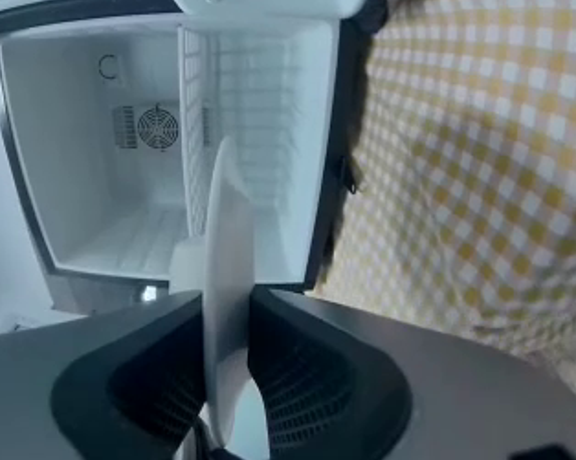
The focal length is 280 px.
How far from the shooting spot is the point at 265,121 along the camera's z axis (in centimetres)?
48.9

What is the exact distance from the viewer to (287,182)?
513mm

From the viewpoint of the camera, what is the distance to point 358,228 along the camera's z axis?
35.5 centimetres

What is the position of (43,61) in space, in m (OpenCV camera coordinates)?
(-0.344, -0.222, 0.247)

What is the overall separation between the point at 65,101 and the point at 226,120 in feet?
0.952

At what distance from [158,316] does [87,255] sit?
1.471 ft

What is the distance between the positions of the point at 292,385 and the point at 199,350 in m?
0.033

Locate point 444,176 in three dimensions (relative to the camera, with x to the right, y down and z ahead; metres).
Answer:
(0.118, -0.034, 0.198)

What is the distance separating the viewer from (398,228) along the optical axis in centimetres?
26.7

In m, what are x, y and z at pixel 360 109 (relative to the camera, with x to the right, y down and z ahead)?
(0.092, -0.142, 0.316)

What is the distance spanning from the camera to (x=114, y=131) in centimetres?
45.1

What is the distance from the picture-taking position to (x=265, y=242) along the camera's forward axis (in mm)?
516

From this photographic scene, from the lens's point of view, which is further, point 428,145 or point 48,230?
point 48,230

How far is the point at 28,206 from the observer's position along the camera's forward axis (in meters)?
0.309

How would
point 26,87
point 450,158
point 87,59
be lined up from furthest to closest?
1. point 87,59
2. point 26,87
3. point 450,158

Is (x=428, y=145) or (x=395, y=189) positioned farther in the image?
(x=395, y=189)

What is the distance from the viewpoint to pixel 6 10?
119 mm

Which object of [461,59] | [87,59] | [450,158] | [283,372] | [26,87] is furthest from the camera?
[87,59]

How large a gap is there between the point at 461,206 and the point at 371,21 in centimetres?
19.9

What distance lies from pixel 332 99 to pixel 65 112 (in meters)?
0.416

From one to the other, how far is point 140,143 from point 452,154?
0.514 meters

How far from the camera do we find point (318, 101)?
317 mm

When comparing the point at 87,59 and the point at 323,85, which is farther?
the point at 87,59
